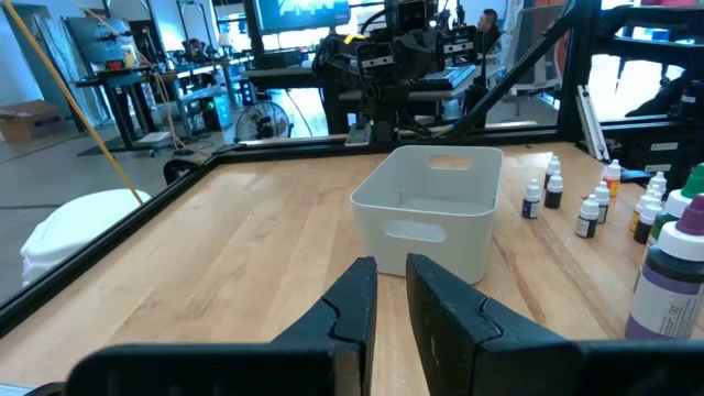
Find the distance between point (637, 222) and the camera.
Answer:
Roughly 38 cm from the viewpoint.
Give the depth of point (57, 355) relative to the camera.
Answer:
Approximately 32 cm.
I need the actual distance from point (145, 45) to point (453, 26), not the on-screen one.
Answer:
approx 374 cm
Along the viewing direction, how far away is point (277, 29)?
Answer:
The camera is 123 cm from point (277, 29).
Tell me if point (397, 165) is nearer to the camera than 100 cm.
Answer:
yes
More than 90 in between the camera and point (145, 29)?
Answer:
yes
